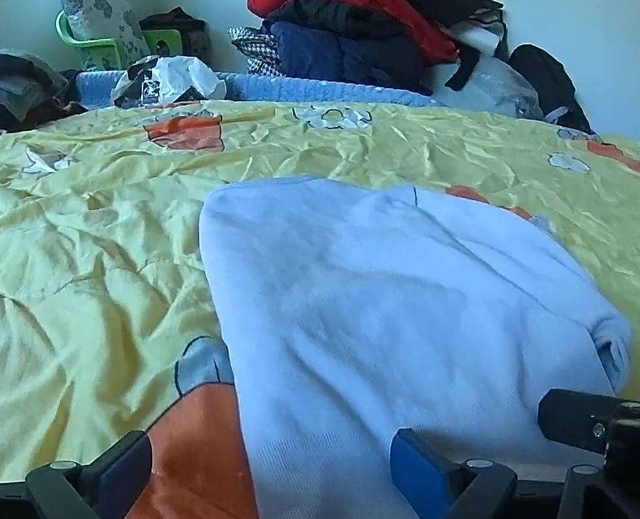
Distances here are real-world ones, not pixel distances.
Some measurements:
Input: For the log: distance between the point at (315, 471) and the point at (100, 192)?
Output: 11.5 inches.
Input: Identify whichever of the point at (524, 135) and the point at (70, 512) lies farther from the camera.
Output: The point at (524, 135).
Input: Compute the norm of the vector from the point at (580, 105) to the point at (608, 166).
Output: 60.8 inches.
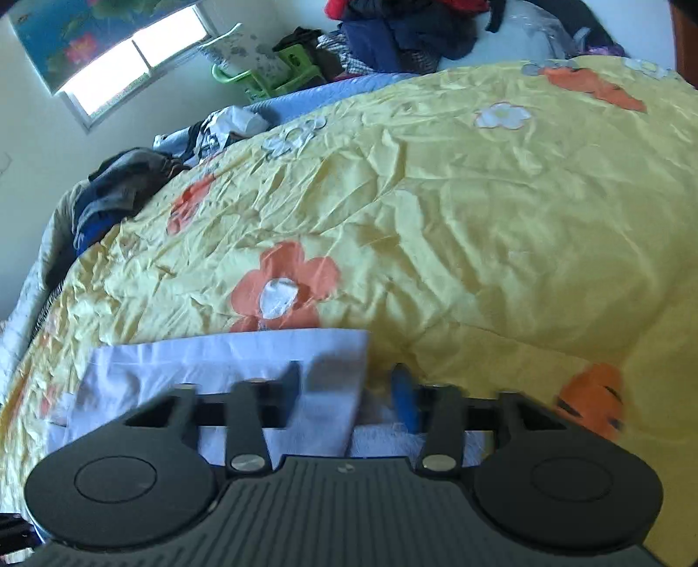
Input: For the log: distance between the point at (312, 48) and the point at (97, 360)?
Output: 92.1 inches.
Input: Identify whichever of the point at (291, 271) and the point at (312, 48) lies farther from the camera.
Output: The point at (312, 48).
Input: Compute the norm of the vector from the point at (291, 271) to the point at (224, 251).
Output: 4.2 inches.
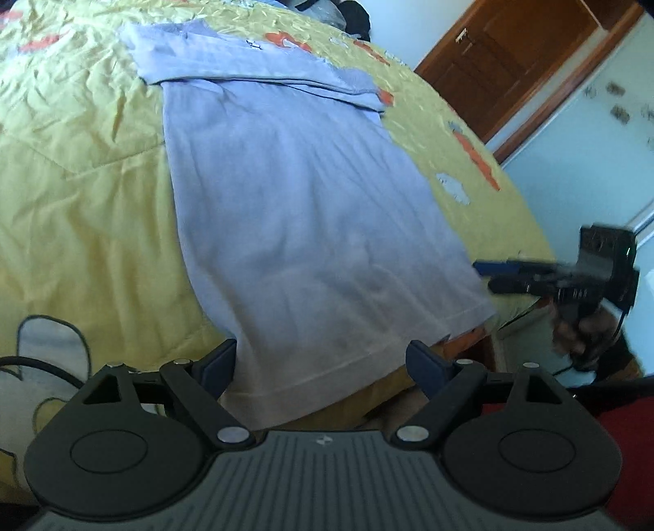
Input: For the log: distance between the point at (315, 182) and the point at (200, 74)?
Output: 6.6 inches.
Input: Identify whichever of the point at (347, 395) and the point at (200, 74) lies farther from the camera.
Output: The point at (200, 74).
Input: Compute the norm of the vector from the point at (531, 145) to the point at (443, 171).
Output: 47.6 inches.
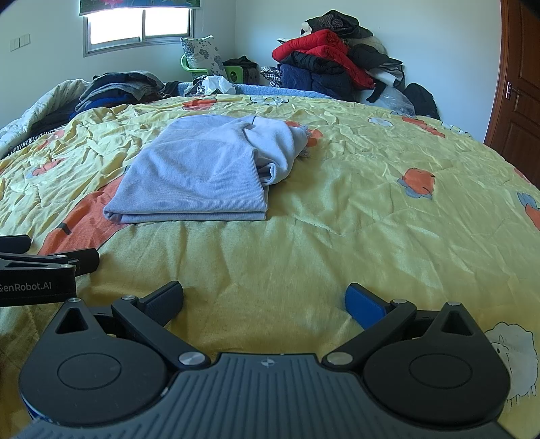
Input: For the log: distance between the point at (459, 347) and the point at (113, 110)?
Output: 31.5 inches.
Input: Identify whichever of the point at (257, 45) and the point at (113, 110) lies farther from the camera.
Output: The point at (257, 45).
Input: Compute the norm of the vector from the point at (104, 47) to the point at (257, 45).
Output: 60.8 inches.
